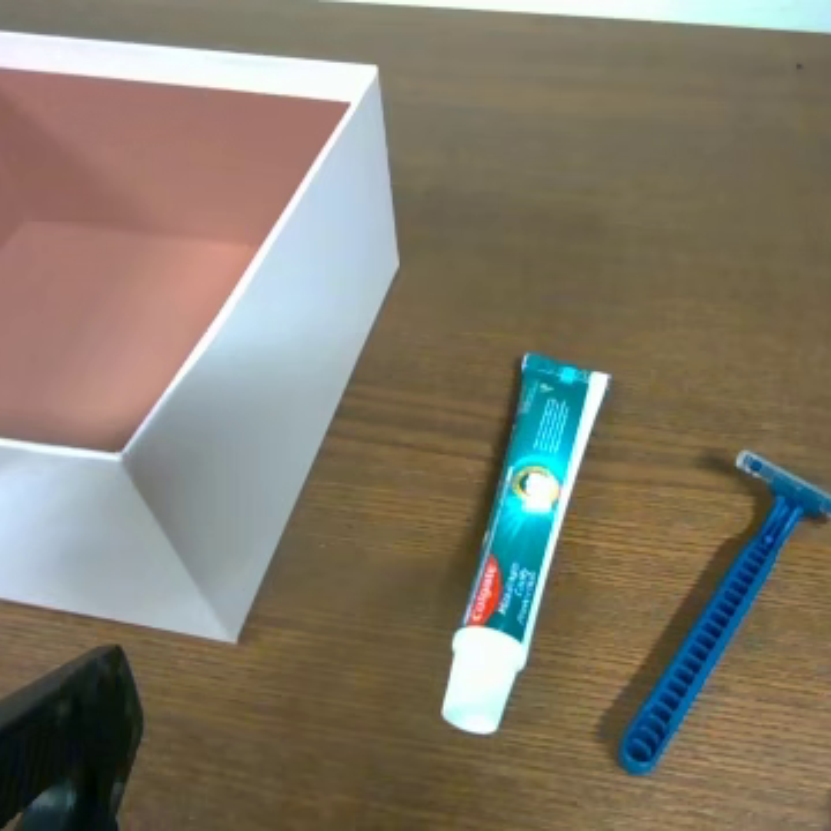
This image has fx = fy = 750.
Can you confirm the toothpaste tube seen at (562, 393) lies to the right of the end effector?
yes
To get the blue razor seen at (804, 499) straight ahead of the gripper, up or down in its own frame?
It's down.
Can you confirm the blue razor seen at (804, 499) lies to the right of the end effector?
yes
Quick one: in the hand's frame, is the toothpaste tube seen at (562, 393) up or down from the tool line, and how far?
The gripper should go 3.9 cm down.
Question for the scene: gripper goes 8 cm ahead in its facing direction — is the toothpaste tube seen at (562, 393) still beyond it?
yes
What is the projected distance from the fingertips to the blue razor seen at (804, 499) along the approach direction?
About 14.7 cm along the axis.
